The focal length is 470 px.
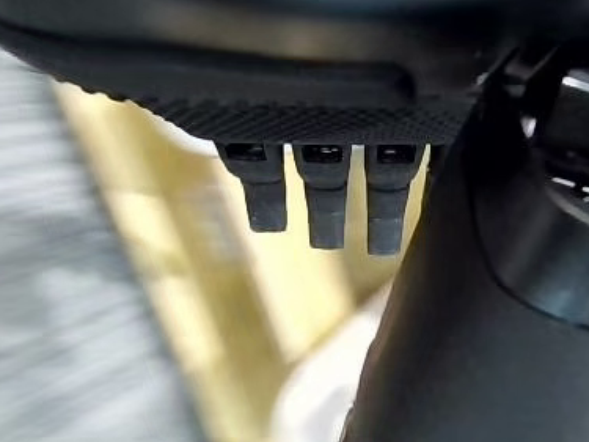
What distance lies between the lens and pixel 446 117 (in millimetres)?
70

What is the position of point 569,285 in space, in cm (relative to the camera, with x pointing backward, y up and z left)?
(-4.6, -0.7, -2.8)

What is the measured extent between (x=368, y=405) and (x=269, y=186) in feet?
0.30

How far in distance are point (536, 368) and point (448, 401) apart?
0.01 m

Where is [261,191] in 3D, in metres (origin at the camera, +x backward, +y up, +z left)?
(-0.159, 0.010, 0.010)

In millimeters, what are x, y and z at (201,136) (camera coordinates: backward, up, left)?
(-94, 16, 17)

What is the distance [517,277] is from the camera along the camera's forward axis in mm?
49

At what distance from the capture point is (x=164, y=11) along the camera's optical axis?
0.166 feet

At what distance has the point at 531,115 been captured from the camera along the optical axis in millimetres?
49

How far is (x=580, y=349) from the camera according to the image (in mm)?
49

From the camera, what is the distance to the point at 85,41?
0.06 metres

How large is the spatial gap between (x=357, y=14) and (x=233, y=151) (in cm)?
8.8

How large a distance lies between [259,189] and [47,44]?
0.330 feet

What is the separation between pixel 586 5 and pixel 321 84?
2.8 centimetres

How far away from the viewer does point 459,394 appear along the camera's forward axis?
6.0cm

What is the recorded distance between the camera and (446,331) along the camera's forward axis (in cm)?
5.9

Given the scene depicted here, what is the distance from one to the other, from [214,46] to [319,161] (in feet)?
0.28

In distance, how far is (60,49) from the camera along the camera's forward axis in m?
0.06
